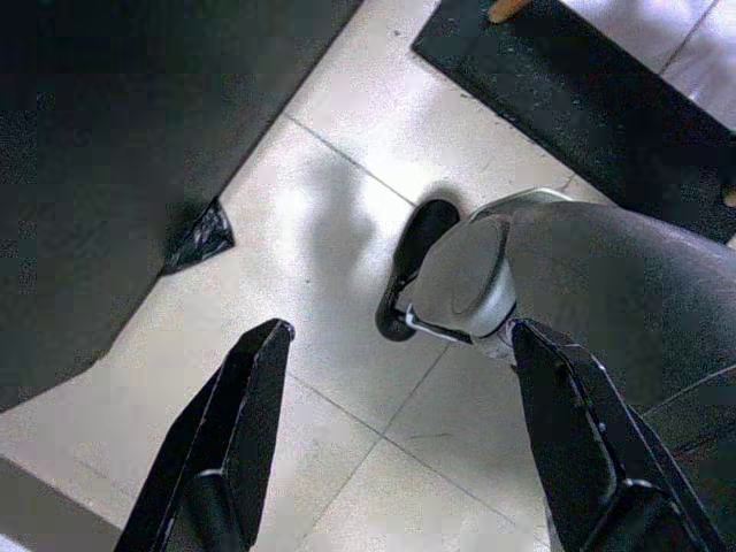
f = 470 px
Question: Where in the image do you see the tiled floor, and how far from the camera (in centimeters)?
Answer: (345, 230), 60.1 centimeters

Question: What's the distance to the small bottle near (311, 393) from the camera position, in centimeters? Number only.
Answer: Small bottle not visible.

